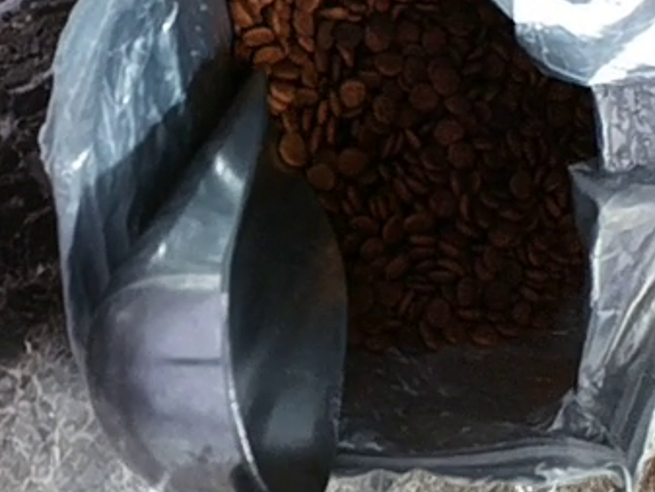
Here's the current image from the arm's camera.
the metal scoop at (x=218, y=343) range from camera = 9.3 centimeters
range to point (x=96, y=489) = 15.6 centimeters
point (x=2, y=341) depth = 14.4 centimeters
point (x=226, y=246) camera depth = 10.1 centimeters
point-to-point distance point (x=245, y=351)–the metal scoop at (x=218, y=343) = 0.6 centimeters
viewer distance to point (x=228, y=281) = 9.7 centimeters
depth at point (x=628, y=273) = 13.6 centimeters
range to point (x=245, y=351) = 9.7 centimeters
